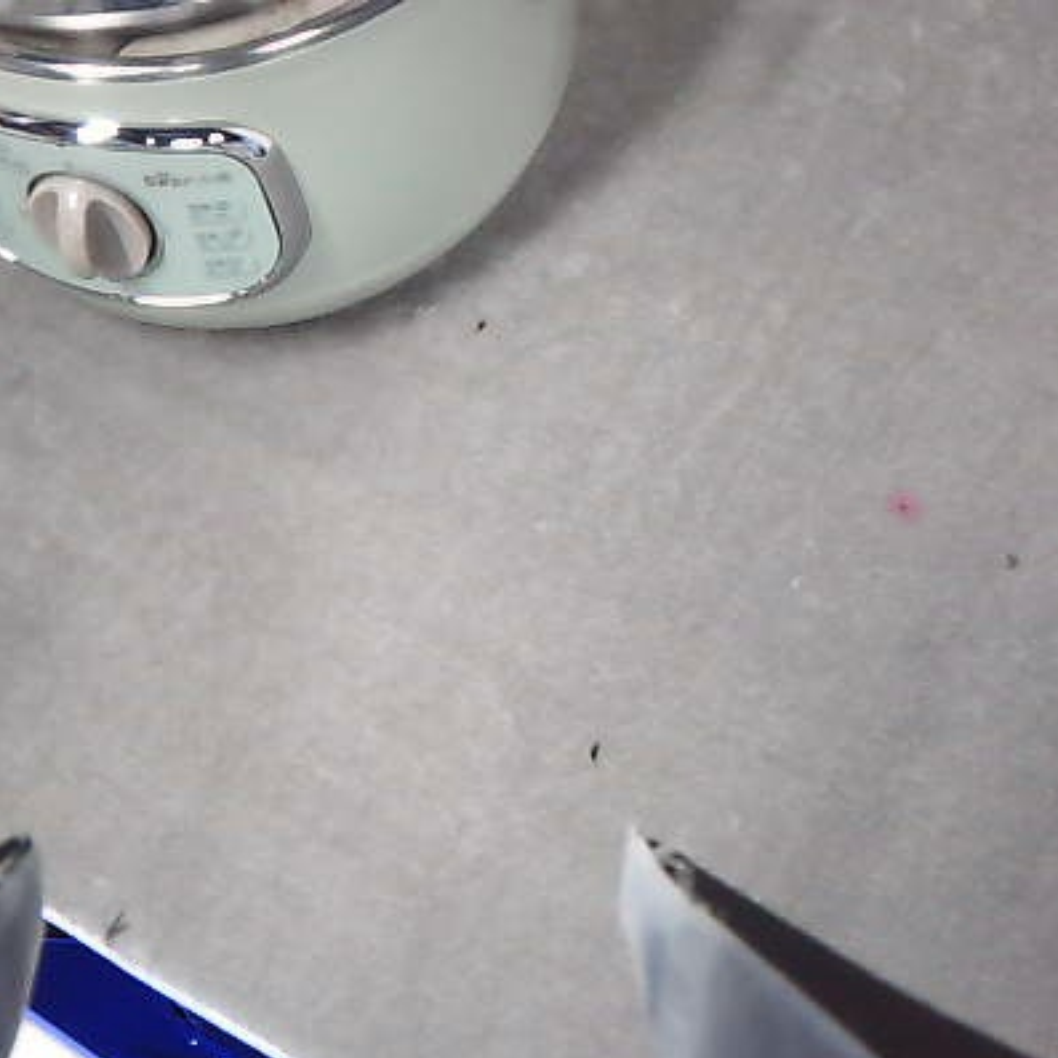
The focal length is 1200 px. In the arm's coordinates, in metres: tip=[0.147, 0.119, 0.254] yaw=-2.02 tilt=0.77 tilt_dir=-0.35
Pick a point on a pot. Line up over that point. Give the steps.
Pot: pixel (390, 131)
Where the gripper would land: (425, 1038)
Offset right in the picture ≈ -0.003 m
Offset up in the picture ≈ 0.248 m
Picture right, in the arm's axes = (cos(yaw), sin(yaw)) = (cos(-2.02), sin(-2.02)) = (-0.434, -0.901)
Picture up, in the arm's axes = (-sin(yaw), cos(yaw)) = (0.901, -0.434)
Move = offset right × picture right + offset up × picture up = -0.003 × (-0.434, -0.901) + 0.248 × (0.901, -0.434) = (0.225, -0.105) m
Goal = tip + move = (0.147, 0.119) + (0.225, -0.105) = (0.372, 0.014) m
Distance to move = √(0.225² + (-0.105)²) = 0.248 m
Lined up to begin with (within 0.02 m)? 0.248 ≥ 0.02, so no
